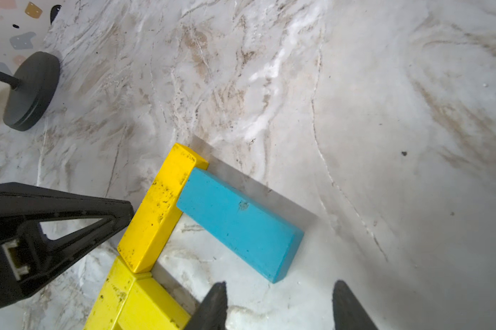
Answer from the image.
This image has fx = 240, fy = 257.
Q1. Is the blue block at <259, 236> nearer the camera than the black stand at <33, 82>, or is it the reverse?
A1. the blue block

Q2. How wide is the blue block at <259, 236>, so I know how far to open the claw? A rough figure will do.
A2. approx. 1 inch

